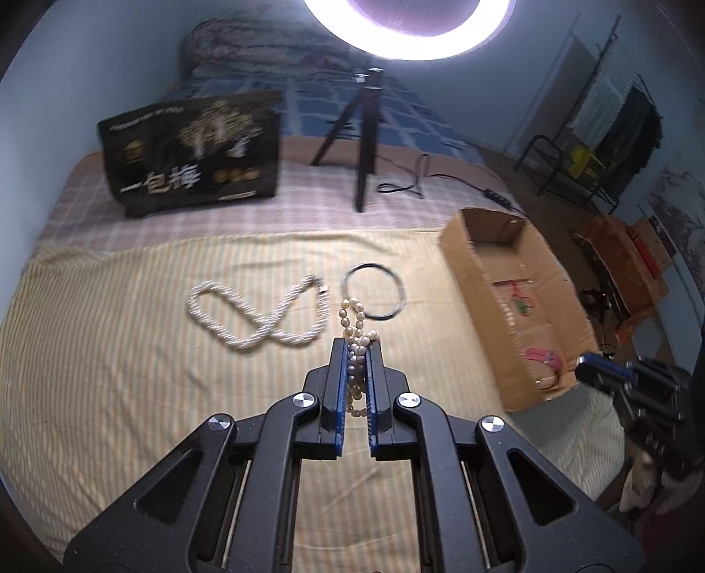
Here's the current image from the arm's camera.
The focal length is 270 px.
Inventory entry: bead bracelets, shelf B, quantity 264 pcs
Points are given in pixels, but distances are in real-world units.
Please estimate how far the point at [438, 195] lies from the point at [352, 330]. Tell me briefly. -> Roughly 40.3 cm.
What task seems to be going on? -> Sorting jewelry into a box
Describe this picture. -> A black gripper holds a beaded strand over a striped cloth, with a twisted pearly necklace, a dark ring-shaped bangle, an open cardboard box, a black printed bag and a ring light on a tripod around it.
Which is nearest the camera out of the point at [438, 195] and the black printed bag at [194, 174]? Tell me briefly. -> The black printed bag at [194, 174], I think.
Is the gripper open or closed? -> Closed on a beaded strand
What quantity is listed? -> 264 pcs
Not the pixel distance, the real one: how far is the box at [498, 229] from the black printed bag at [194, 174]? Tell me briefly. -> It's about 44.1 cm.
